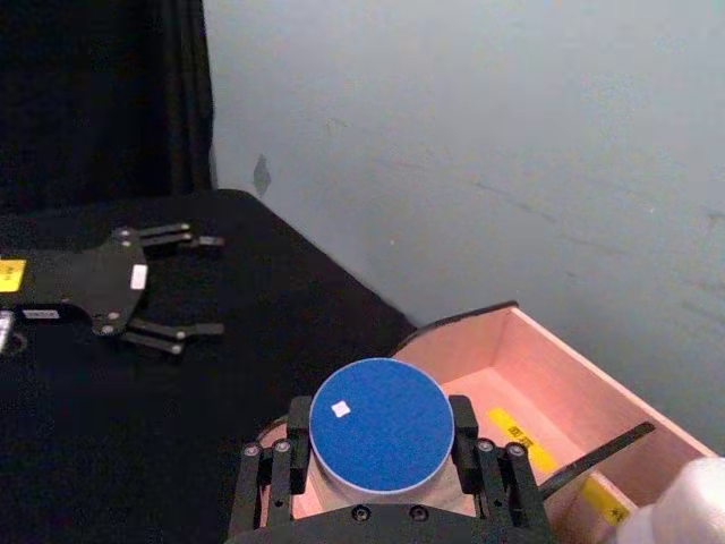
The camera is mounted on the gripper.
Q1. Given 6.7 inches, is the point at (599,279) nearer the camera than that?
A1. no

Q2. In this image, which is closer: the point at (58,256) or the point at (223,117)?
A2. point at (58,256)

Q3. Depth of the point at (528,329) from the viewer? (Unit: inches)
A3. 11.7

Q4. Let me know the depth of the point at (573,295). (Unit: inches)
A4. 13.7

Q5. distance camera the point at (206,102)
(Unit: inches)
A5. 33.5

